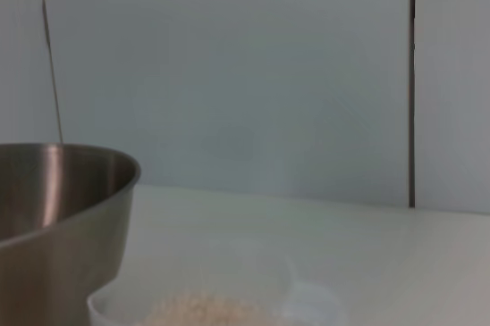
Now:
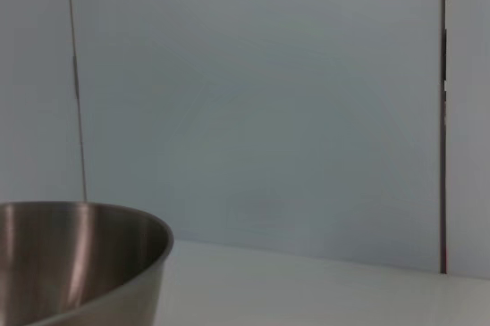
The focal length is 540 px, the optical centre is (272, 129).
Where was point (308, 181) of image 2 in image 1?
[281, 124]
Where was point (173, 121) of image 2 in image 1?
[146, 67]
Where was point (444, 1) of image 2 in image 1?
out of view
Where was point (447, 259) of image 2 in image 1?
[416, 195]
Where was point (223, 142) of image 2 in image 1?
[196, 88]
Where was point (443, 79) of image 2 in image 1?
[413, 17]
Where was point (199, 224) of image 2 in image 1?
[176, 170]
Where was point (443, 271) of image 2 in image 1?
[412, 206]
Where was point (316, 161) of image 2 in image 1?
[290, 104]
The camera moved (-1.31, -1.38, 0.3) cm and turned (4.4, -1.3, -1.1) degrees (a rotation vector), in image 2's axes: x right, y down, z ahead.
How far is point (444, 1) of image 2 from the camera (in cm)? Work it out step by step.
In image 1: out of view, so can't triangulate
Estimated depth ≈ 44.0 cm
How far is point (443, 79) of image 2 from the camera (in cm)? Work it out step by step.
In image 1: (413, 17)
Lens distortion: small
Without the rotation = (413, 17) rotated by (-4.4, 1.3, 1.1) degrees = (426, 62)
Parallax in x = 426 − 443 = -17 px
Pixels from centre = 426 − 272 = 154 px
Depth = (focal length × move right − pixels from centre × move ahead) ÷ parallax = (540 × (-1.31) − 154 × 0.3) ÷ (-17) = (-707.4 − 46.2) ÷ (-17) = -753.6 ÷ (-17) = 44.3 cm
